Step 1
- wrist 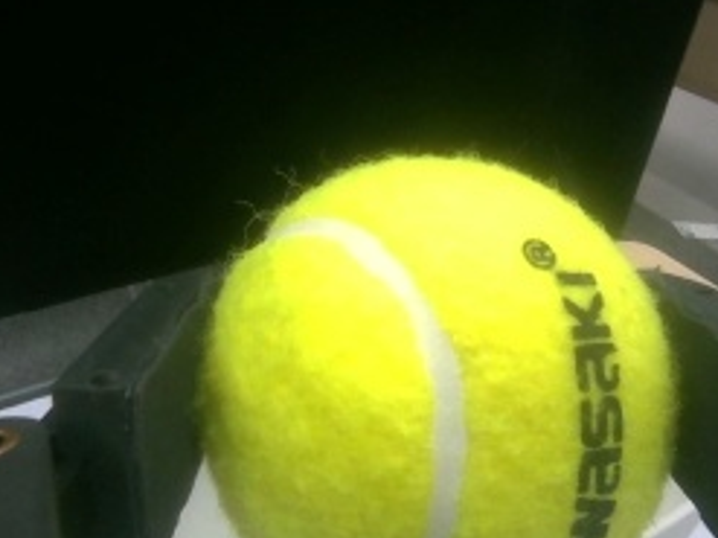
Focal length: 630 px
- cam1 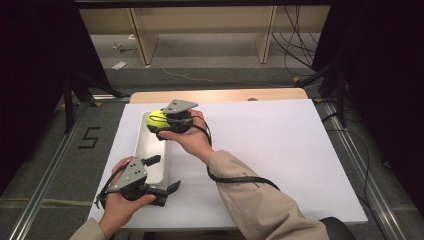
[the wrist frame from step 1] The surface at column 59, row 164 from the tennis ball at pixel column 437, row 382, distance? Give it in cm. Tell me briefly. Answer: Roughly 104 cm in a straight line.
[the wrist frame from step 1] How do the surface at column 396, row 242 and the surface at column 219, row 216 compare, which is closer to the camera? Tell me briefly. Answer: Pretty sure it's the surface at column 396, row 242.
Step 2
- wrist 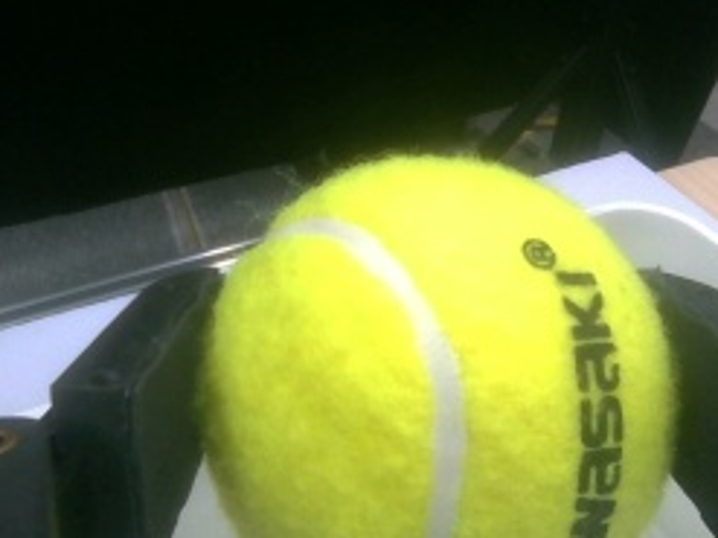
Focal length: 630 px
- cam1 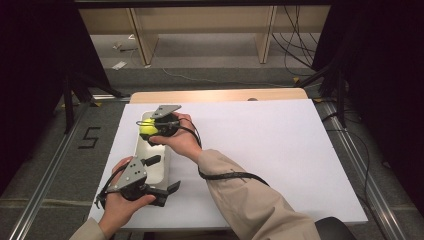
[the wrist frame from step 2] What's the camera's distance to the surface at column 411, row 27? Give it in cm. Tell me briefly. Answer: Approximately 110 cm.
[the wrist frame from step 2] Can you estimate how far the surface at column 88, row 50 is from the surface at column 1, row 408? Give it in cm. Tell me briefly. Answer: I get 81 cm.
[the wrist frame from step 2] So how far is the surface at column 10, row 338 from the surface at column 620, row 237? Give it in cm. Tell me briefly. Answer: About 23 cm, straight-line.
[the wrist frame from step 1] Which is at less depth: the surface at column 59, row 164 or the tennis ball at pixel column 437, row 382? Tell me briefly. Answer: the tennis ball at pixel column 437, row 382
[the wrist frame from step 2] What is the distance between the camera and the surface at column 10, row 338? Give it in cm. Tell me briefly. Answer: It's about 26 cm away.
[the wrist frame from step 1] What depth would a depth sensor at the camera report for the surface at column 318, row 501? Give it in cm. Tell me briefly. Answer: It's about 7 cm away.
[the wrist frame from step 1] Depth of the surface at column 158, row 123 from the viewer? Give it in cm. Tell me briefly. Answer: Its depth is about 100 cm.
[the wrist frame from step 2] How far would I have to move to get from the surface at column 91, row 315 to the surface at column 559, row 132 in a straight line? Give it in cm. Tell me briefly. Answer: They're about 136 cm apart.
